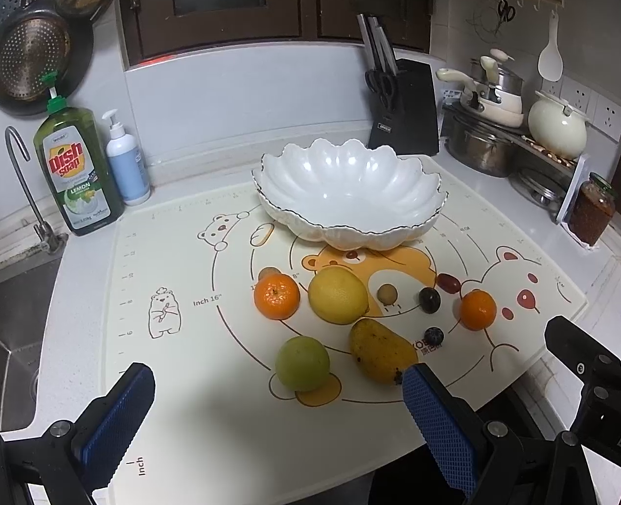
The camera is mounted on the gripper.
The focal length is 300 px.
Question: How far is pixel x=216, y=431 from where the picture was taken, in centimeters?
Answer: 21.7

Question: Which of pixel x=235, y=151 and pixel x=134, y=82 is the camera farther from?
Answer: pixel x=235, y=151

Question: What's the distance to pixel x=307, y=201 from the camera position, in centimeters?
Answer: 48.4

